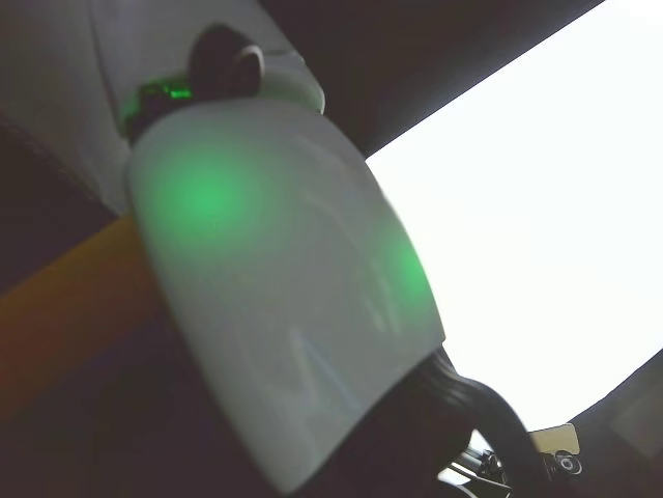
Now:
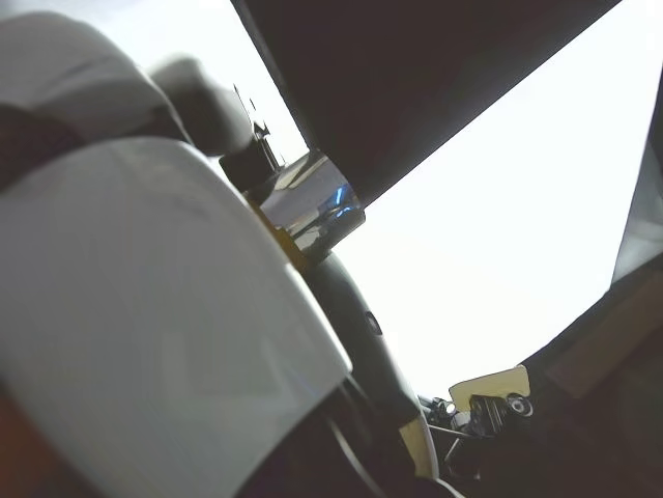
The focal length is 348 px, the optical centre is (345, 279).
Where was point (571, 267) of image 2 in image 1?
[623, 321]
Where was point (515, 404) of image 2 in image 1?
[564, 461]
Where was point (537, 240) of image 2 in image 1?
[583, 296]
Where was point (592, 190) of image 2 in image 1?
[639, 248]
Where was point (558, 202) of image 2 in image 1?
[604, 261]
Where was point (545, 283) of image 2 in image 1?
[595, 337]
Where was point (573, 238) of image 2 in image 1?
[622, 293]
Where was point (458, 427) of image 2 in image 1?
[507, 480]
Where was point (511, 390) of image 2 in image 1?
[559, 447]
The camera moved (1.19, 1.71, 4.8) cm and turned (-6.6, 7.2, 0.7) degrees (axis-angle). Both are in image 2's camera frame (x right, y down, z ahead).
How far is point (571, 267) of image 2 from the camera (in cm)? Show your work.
Match in image 1: (623, 321)
Lens distortion: too large to triangulate
Depth by eye ≈ 51.5 cm
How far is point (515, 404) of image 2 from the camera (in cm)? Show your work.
Match in image 1: (564, 461)
Lens distortion: too large to triangulate
Depth by eye ≈ 26.2 cm
